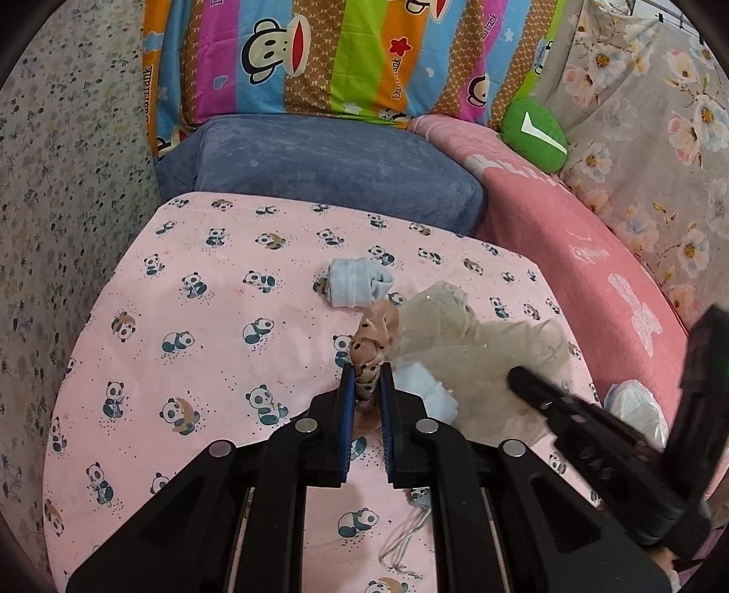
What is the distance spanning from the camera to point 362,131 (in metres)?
0.745

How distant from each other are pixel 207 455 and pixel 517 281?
47.2 cm

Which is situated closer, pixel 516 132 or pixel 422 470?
pixel 422 470

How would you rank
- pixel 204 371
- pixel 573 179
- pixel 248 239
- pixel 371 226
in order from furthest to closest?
pixel 573 179 → pixel 371 226 → pixel 248 239 → pixel 204 371

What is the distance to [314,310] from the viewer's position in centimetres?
28.2

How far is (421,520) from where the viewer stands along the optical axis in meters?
0.173

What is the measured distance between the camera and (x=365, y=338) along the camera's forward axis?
11.8cm

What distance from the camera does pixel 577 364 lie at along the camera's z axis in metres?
0.333

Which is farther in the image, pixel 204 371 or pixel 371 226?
pixel 371 226

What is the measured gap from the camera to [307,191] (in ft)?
1.588

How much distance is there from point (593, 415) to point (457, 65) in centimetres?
104.1

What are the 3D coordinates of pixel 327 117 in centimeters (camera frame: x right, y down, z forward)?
(-11.6, -55.1, 74.4)

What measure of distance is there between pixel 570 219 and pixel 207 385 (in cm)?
91.7

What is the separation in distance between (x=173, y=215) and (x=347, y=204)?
1.063ft

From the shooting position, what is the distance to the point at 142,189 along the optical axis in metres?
0.460

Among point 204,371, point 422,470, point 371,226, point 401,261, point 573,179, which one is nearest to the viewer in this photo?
point 422,470

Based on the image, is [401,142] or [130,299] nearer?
[130,299]

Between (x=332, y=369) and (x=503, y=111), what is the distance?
4.199 ft

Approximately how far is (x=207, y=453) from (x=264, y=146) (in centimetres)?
57.8

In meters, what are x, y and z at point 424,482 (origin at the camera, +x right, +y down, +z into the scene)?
(0.017, 0.053, 0.066)

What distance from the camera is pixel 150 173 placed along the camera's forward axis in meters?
0.479

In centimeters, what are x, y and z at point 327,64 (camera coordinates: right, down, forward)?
(-10.4, -64.0, 58.3)

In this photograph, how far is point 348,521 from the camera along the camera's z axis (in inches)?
6.44
